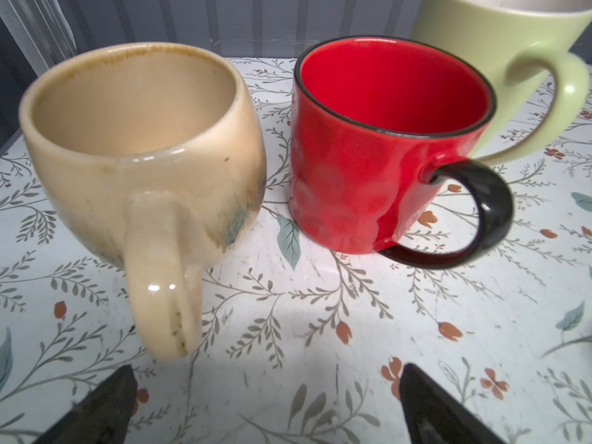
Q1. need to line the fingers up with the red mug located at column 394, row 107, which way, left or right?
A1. I'm going with right.

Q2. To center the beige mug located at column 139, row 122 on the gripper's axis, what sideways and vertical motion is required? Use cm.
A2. Jog 7.1 cm to the left and 7.0 cm up.

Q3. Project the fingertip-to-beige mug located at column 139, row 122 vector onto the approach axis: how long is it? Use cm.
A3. Around 10.0 cm to go.

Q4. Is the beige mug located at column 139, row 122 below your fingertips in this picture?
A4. No.

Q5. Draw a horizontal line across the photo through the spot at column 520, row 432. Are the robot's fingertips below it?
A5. No.

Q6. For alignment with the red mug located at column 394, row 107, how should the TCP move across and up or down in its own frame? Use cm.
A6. To line the gripper up with the red mug located at column 394, row 107 in its own frame, it should move 8.0 cm to the right and 7.7 cm up.

